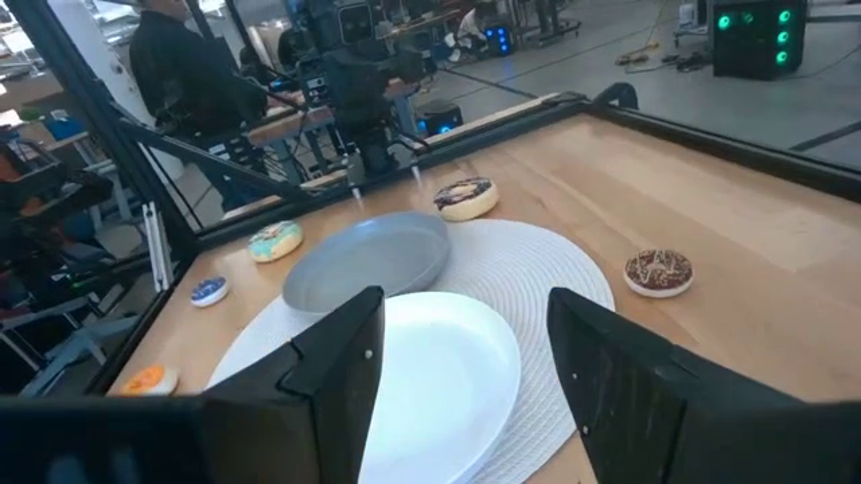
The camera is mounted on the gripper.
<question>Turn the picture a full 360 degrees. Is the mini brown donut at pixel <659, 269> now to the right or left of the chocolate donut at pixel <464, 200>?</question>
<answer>right</answer>
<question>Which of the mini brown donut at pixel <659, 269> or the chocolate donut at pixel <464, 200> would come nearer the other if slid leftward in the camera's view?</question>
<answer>the mini brown donut</answer>
